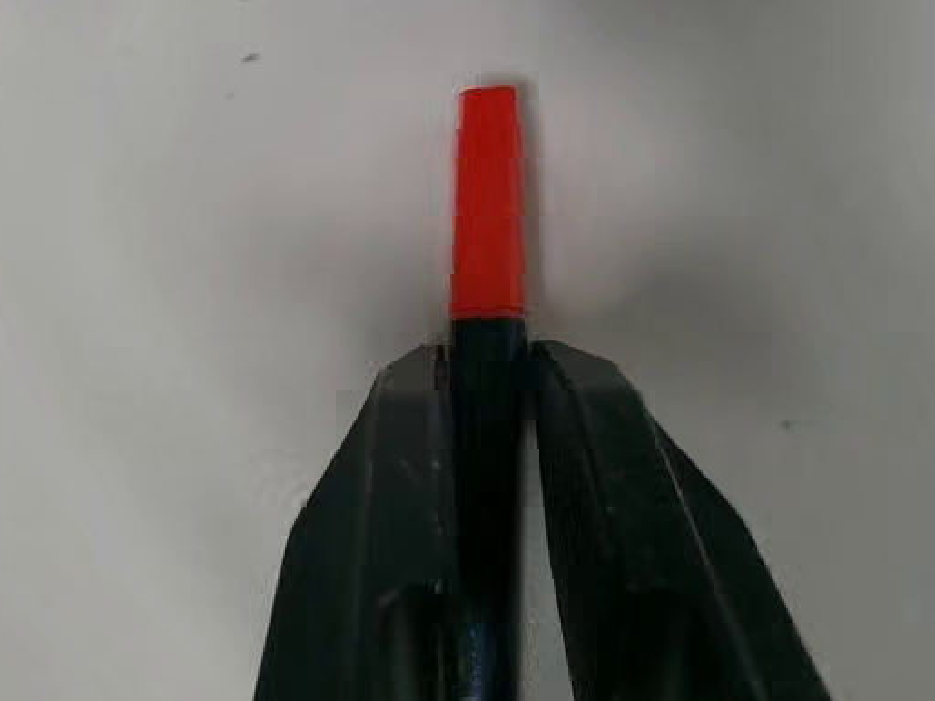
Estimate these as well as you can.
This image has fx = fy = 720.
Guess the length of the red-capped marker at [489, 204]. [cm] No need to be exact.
4 centimeters
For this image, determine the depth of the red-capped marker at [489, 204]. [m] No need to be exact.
0.10 meters
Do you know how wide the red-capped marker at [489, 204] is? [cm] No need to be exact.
1 centimeter
